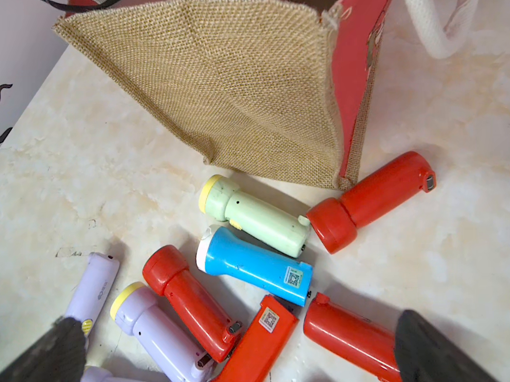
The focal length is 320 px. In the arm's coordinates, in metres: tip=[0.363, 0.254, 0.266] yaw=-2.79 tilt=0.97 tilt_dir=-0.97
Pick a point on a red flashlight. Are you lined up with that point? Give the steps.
Red flashlight: at (352, 341)
Where the gripper would land if lowered vertically: (325, 327)
Gap right in the picture ≈ 0.021 m
Gap up in the picture ≈ -0.010 m
Picture right, in the arm's axes = (cos(yaw), sin(yaw)) = (cos(-2.79), sin(-2.79)) = (-0.939, -0.344)
Picture up, in the arm's axes = (-sin(yaw), cos(yaw)) = (0.344, -0.939)
Move = gap right * picture right + gap up * picture up = 0.021 * (-0.939, -0.344) + (-0.010) * (0.344, -0.939) = (-0.023, 0.002) m
New position = tip + move = (0.363, 0.254) + (-0.023, 0.002) = (0.340, 0.256) m
Length of the move = sqrt((-0.023)^2 + 0.002^2) = 0.023 m
Lined up (within 0.02 m)? 0.023 >= 0.02, so no
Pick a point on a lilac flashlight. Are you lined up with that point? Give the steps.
Lilac flashlight: at (95, 287)
Where the gripper would land if lowered vertically: (325, 327)
Gap right in the picture ≈ -0.263 m
Gap up in the picture ≈ 0.037 m
Picture right, in the arm's axes = (cos(yaw), sin(yaw)) = (cos(-2.79), sin(-2.79)) = (-0.939, -0.344)
Picture up, in the arm's axes = (-sin(yaw), cos(yaw)) = (0.344, -0.939)
Move = gap right * picture right + gap up * picture up = -0.263 * (-0.939, -0.344) + 0.037 * (0.344, -0.939) = (0.260, 0.056) m
New position = tip + move = (0.363, 0.254) + (0.260, 0.056) = (0.623, 0.310) m
Length of the move = sqrt(0.260^2 + 0.056^2) = 0.266 m
Lined up (within 0.02 m)? 0.266 >= 0.02, so no
